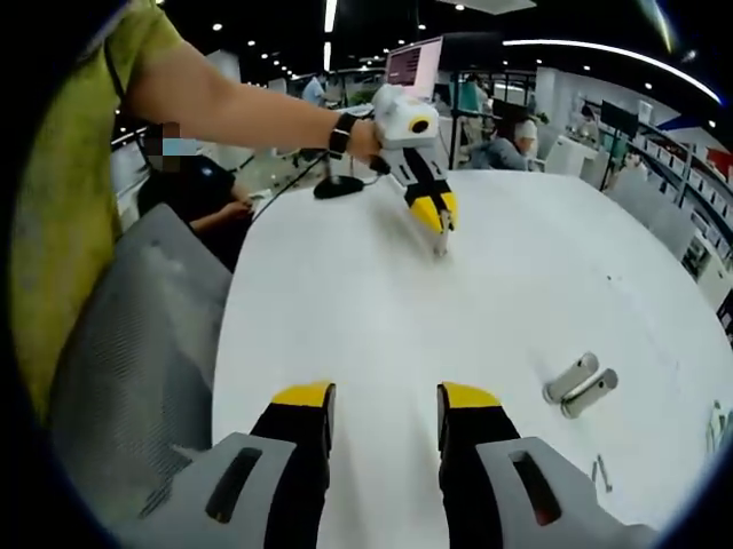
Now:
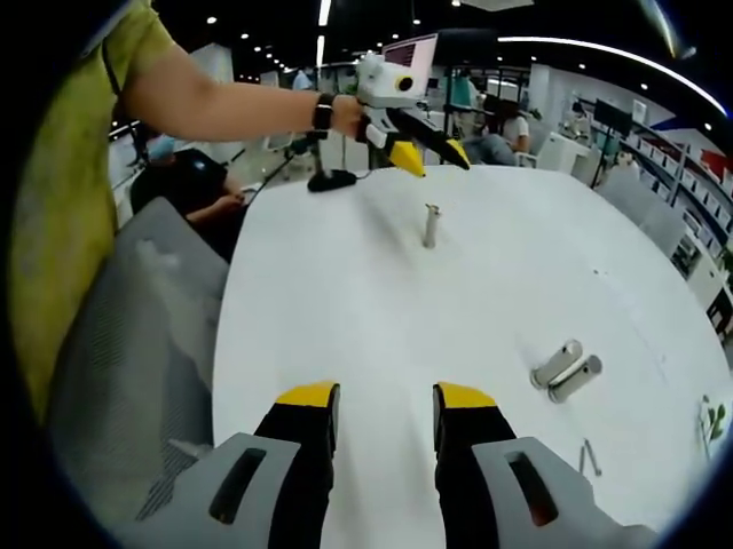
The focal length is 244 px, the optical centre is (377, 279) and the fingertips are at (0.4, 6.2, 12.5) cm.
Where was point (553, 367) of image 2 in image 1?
[567, 381]
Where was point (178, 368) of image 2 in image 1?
[181, 372]
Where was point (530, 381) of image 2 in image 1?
[543, 395]
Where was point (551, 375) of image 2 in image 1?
[565, 390]
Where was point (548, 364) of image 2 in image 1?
[562, 378]
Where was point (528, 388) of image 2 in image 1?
[540, 402]
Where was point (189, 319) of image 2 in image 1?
[193, 323]
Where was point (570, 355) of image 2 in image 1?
[585, 368]
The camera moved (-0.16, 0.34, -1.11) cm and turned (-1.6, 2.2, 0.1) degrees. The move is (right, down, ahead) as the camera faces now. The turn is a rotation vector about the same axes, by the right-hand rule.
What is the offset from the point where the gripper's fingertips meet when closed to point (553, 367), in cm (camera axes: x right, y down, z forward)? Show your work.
In image 1: (567, 381)
Lens distortion: too large to triangulate
Depth ≈ 16.6 cm
Right of the camera ≈ 15.9 cm
Down from the camera ≈ 7.9 cm
Offset = (right, down, depth) - fingertips = (15.9, 7.9, 16.6) - (0.4, 6.2, 12.5) = (15.5, 1.7, 4.1) cm
Between the fingers? no
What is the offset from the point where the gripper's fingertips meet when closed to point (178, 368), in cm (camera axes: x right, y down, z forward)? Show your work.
In image 1: (181, 372)
Lens distortion: too large to triangulate
Depth ≈ 18.3 cm
Right of the camera ≈ -21.4 cm
Down from the camera ≈ 9.6 cm
Offset = (right, down, depth) - fingertips = (-21.4, 9.6, 18.3) - (0.4, 6.2, 12.5) = (-21.8, 3.4, 5.8) cm
Between the fingers? no
